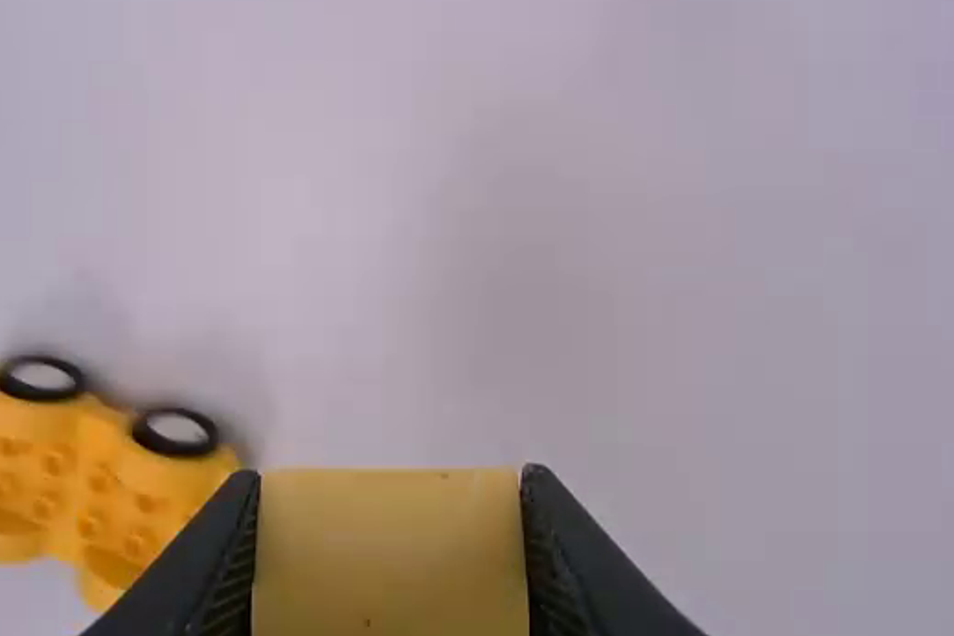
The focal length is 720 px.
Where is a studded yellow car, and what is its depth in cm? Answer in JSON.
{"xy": [70, 477], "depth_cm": 22.1}
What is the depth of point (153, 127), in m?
0.224
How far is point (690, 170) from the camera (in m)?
0.205
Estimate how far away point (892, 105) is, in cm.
19.6
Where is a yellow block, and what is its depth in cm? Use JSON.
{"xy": [388, 568], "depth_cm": 8.3}
